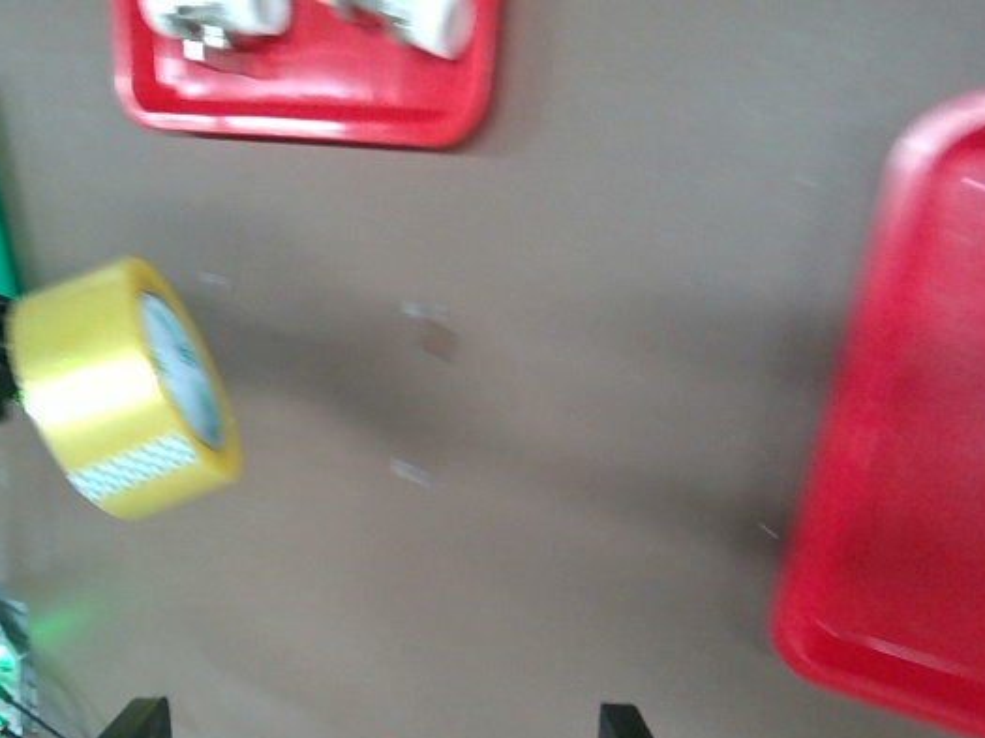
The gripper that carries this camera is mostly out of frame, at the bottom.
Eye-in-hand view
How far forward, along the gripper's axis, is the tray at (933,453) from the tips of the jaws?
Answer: 243 millimetres
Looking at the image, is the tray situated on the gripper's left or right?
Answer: right
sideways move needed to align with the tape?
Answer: 96 millimetres left
